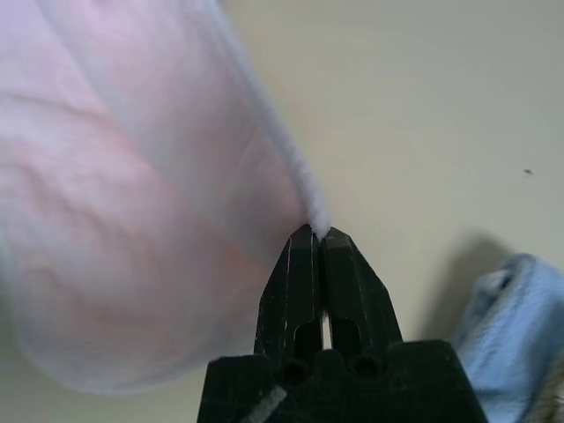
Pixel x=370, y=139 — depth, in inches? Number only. 10.2
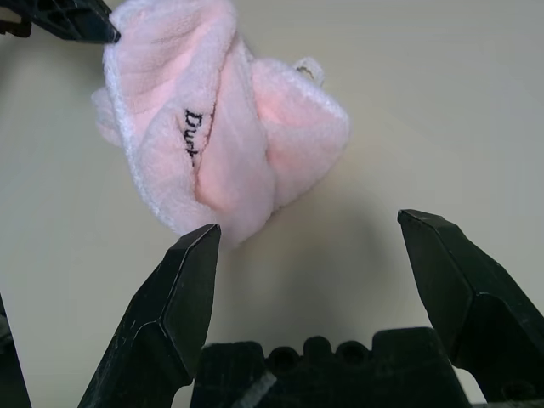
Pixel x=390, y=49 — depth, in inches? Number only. 10.4
